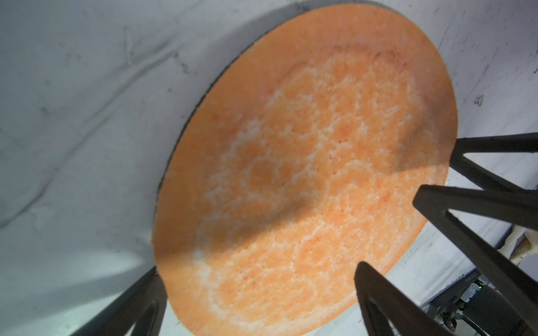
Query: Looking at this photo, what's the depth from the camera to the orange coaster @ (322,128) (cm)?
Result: Close to 9.3 centimetres.
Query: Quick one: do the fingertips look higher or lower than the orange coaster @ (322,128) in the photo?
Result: The fingertips are lower in the photo.
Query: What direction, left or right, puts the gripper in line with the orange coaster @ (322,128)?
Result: Should be right.
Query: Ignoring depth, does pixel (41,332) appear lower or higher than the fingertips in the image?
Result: In the image, pixel (41,332) appears lower than the fingertips.
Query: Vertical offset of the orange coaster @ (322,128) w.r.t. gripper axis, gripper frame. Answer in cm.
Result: Looks like 6.1 centimetres up.
